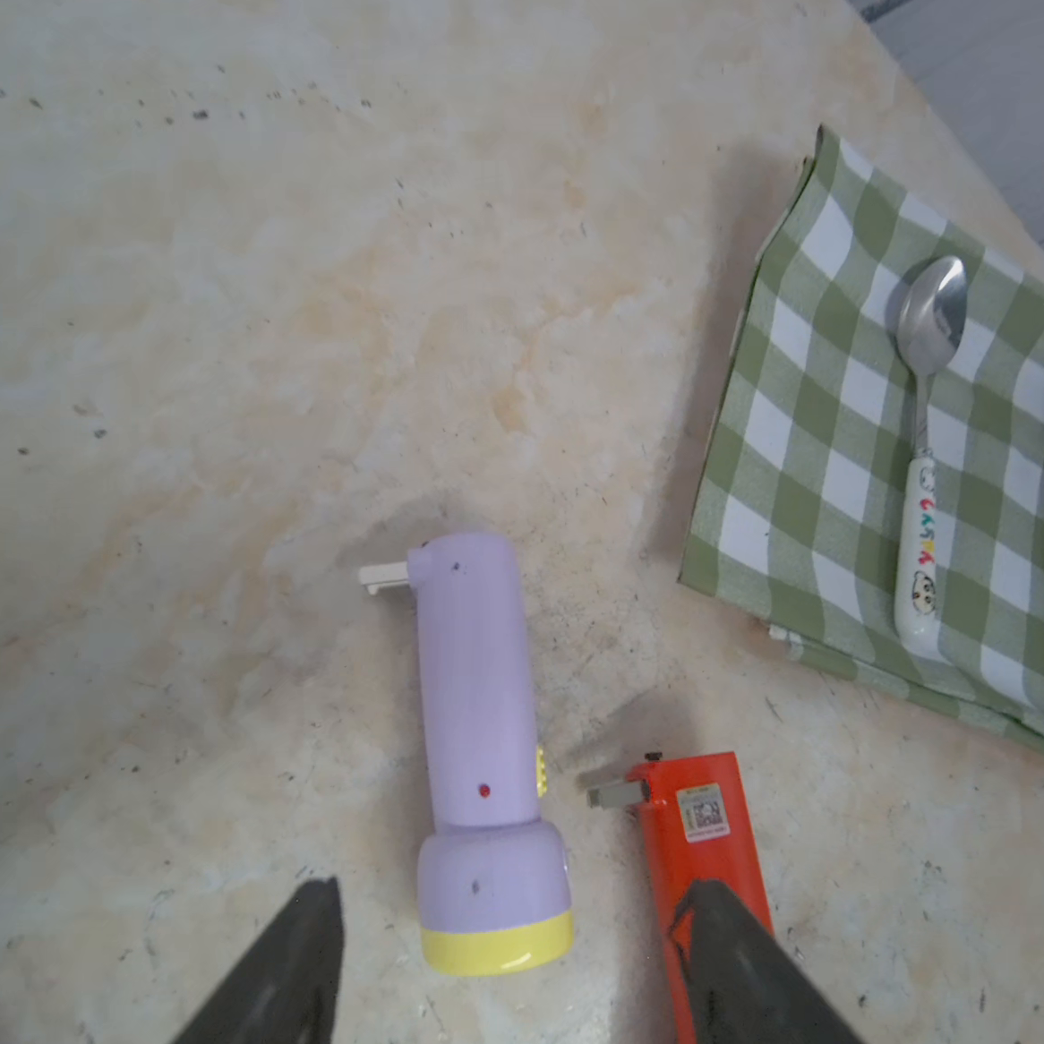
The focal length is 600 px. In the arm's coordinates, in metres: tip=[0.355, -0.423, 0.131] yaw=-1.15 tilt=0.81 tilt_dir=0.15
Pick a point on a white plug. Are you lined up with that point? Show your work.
White plug: at (384, 577)
Where the gripper would land if lowered vertically: (419, 836)
Error right in the picture ≈ -0.013 m
Error up in the picture ≈ 0.075 m
Picture right, in the arm's axes = (cos(yaw), sin(yaw)) = (cos(-1.15), sin(-1.15)) = (0.408, -0.913)
Picture up, in the arm's axes = (-sin(yaw), cos(yaw)) = (0.913, 0.408)
Move = error right × picture right + error up × picture up = -0.013 × (0.408, -0.913) + 0.075 × (0.913, 0.408) = (0.063, 0.042) m
New position = tip + move = (0.355, -0.423) + (0.063, 0.042) = (0.418, -0.381) m
Length of the move = √(0.063² + 0.042²) = 0.076 m
Lined up (within 0.02 m)? 0.076 ≥ 0.02, so no
